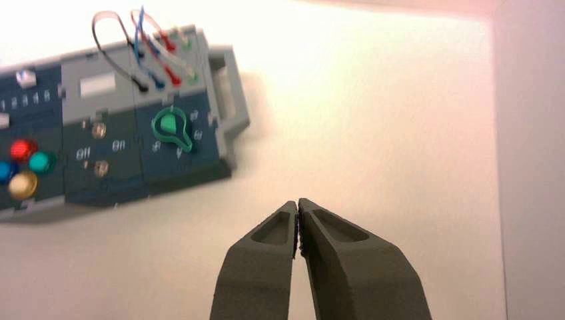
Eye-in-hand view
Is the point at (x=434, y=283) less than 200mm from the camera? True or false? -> false
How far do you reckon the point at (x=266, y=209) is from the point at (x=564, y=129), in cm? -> 40.4cm
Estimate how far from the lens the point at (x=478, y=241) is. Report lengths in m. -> 0.394m
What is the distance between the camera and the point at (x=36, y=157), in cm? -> 35.2cm
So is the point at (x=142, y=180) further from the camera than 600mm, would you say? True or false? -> false
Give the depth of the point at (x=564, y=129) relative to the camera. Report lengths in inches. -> 14.2in
